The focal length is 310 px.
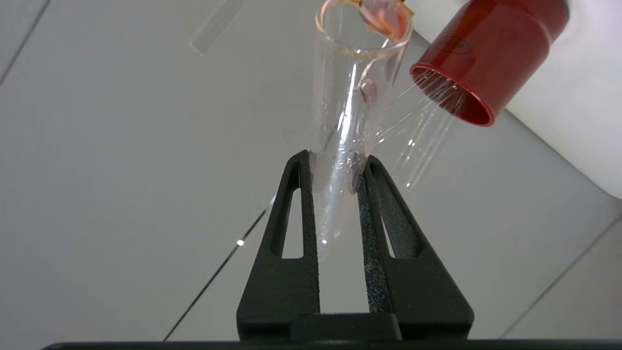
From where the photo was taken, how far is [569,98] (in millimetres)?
310

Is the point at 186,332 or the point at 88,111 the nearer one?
the point at 88,111

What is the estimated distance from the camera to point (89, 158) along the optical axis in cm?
45.3

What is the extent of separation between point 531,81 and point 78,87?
56.8 centimetres

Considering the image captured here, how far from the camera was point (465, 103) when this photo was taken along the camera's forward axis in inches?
11.23

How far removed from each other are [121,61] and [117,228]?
246 millimetres

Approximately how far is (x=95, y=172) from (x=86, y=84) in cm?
12.6

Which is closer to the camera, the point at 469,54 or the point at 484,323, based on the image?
the point at 469,54

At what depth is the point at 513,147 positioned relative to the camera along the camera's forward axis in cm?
44.4

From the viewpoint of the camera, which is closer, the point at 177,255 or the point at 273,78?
the point at 273,78

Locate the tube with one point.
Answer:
(357, 73)

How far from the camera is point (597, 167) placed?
39.2cm

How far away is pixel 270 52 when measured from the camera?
1.400ft

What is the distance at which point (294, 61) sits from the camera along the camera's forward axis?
1.406 ft

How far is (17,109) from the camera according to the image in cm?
43.6

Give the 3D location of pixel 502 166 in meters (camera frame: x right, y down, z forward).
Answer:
(0.281, -0.008, 0.450)

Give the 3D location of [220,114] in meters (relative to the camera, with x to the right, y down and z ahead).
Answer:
(-0.123, -0.081, 0.443)

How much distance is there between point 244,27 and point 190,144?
17.9 centimetres
